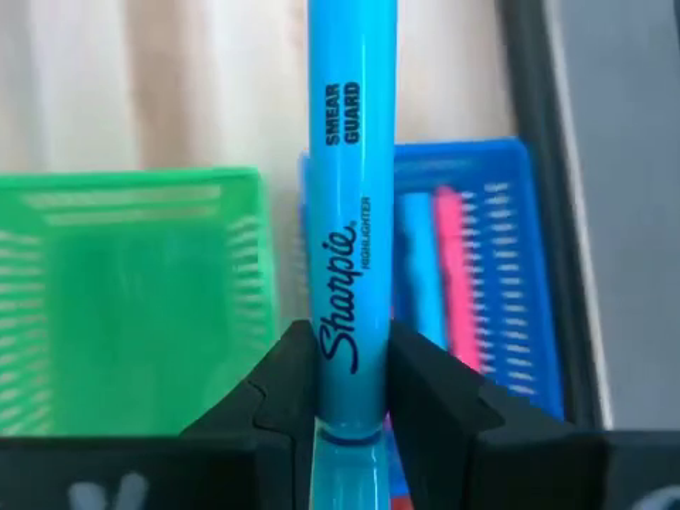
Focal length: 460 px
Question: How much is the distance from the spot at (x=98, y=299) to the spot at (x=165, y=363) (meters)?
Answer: ~0.046 m

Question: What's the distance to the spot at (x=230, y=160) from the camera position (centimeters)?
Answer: ~24.2 cm

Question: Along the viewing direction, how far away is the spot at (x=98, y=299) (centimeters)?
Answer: ~21.7 cm

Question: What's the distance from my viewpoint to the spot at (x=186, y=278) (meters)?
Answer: ~0.230 m

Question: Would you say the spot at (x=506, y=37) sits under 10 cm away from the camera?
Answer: no

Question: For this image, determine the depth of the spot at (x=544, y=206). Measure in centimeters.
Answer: ~28.6 cm

